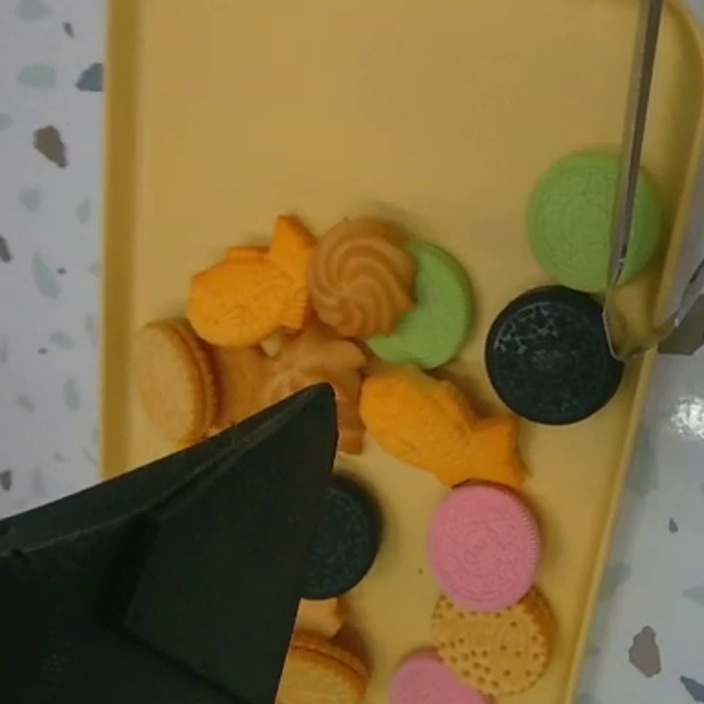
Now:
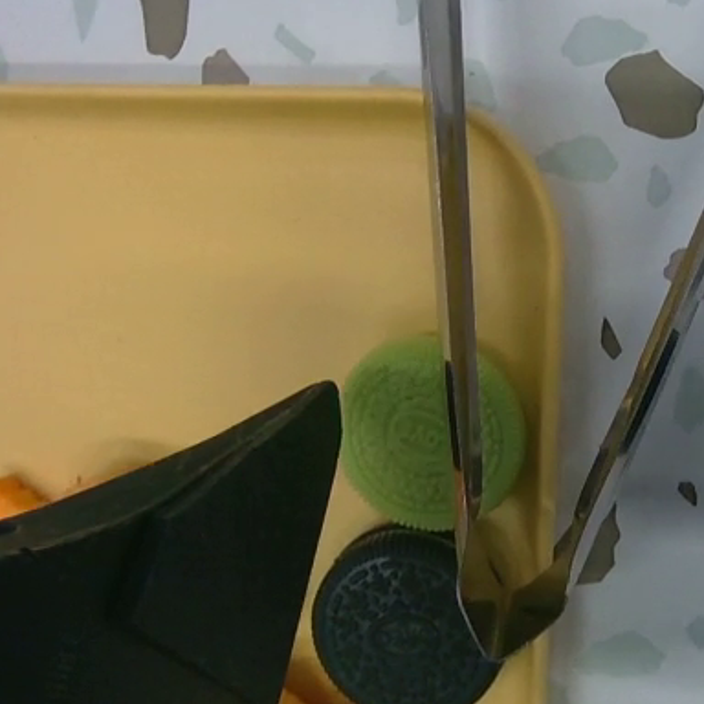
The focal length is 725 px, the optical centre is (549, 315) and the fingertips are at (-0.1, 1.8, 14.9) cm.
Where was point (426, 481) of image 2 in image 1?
[584, 255]
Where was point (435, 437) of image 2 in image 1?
[597, 224]
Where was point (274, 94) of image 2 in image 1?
out of view
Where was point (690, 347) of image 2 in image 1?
out of view
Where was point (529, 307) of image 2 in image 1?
[680, 142]
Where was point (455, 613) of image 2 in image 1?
[589, 346]
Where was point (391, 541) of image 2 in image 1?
[553, 293]
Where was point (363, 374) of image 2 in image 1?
[554, 173]
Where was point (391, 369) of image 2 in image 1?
[574, 172]
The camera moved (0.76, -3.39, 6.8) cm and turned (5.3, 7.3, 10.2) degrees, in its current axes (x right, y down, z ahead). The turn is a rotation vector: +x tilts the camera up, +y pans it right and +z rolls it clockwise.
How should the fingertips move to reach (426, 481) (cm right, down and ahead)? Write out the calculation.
Same point in image 1: (584, 255)
Lens distortion: small
Corrected for the turn = (584, 255) rotated by (-5.3, -7.3, -10.2) degrees = (487, 325)
Disparity in y = 325 - 481 = -156 px
Pixels from centre = 325 - 315 = 10 px
Depth = (focal length × move down - pixels from centre × move ahead) / disparity = (725 × (-3.39) - 10 × 6.8) / (-156) = (-2457.75 - 68) / (-156) = -2525.75 / (-156) = 16.2 cm
Right of the camera = (x - centre x) × depth / focal length = (426 - 549) × 16.2 / 725 = -2.7 cm
Down from the camera = (y - centre y) × depth / focal length = (481 - 315) × 16.2 / 725 = 3.7 cm
Offset = (right, down, depth) - fingertips = (-2.7, 3.7, 16.2) - (-0.1, 1.8, 14.9) = (-2.6, 1.9, 1.3) cm
Between the fingers? no
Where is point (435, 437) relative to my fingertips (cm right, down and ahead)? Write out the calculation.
Same point in image 1: (597, 224)
Lens distortion: small
Corrected for the turn = (597, 224) rotated by (-5.3, -7.3, -10.2) degrees = (494, 292)
Disparity in y = 292 - 437 = -145 px
Pixels from centre = 292 - 315 = -23 px
Depth = (focal length × move down - pixels from centre × move ahead) / disparity = (725 × (-3.39) - (-23) × 6.8) / (-145) = (-2457.75 - (-156.4)) / (-145) = -2301.35 / (-145) = 15.9 cm
Right of the camera = (x - centre x) × depth / focal length = (435 - 549) × 15.9 / 725 = -2.5 cm
Down from the camera = (y - centre y) × depth / focal length = (437 - 315) × 15.9 / 725 = 2.7 cm
Offset = (right, down, depth) - fingertips = (-2.5, 2.7, 15.9) - (-0.1, 1.8, 14.9) = (-2.4, 0.9, 1.0) cm
Between the fingers? maybe
